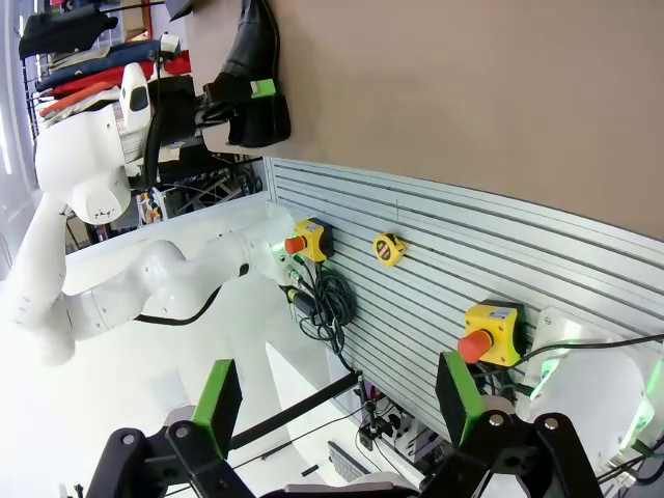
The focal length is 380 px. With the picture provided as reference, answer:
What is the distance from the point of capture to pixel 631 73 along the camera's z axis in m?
0.185

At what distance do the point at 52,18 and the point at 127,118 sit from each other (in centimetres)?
178.6

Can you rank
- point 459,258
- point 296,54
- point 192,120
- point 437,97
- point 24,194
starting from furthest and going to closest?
point 24,194 > point 459,258 > point 296,54 > point 192,120 > point 437,97

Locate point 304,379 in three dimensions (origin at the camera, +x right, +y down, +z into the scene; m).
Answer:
(-0.083, 0.381, 1.121)

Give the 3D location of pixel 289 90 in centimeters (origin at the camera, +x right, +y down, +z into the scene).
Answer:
(-6.5, -26.0, 55.6)

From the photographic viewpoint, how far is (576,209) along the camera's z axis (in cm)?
26.7

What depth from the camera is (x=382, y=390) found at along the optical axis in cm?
92.6

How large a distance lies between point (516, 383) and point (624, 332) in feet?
0.661

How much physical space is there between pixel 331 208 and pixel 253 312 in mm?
1231

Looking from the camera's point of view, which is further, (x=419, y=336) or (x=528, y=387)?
(x=419, y=336)

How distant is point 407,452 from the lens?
0.814 meters

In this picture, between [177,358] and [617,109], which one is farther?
[177,358]

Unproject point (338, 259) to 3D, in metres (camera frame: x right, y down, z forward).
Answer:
(0.017, 0.010, 0.888)

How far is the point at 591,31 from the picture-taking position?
0.195 meters

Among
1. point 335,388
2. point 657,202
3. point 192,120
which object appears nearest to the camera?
point 657,202

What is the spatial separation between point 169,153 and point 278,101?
4.380 ft

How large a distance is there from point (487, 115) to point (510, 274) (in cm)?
27.4

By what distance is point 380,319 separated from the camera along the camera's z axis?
32.78 inches

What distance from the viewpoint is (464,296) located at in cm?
59.6

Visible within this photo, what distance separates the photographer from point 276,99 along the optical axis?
559 millimetres

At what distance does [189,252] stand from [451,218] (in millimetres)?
1693

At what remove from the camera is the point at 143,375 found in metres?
1.584

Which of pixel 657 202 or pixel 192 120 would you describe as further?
pixel 192 120
